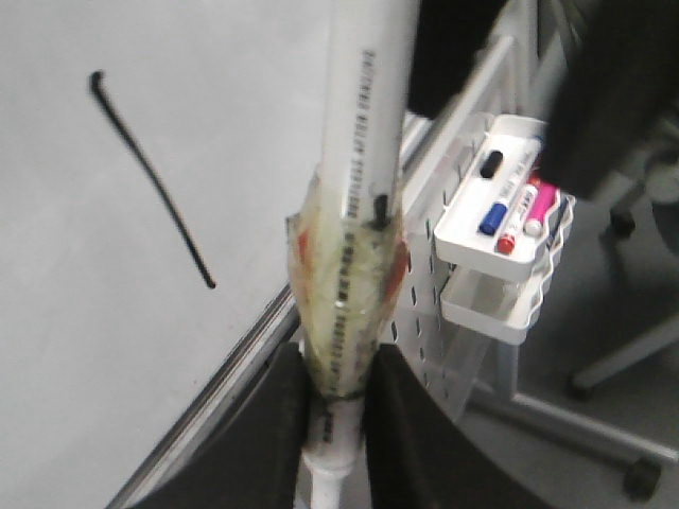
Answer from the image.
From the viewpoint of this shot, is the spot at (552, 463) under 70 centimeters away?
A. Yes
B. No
B.

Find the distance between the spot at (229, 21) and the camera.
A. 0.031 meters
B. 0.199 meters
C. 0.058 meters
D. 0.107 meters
B.

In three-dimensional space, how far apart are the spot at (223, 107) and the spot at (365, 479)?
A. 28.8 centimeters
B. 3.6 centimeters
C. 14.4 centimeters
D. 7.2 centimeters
C.

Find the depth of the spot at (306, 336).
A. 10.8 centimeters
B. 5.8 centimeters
A.

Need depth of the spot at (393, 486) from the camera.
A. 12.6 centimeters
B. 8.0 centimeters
B.

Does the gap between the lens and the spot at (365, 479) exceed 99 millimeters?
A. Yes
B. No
A.

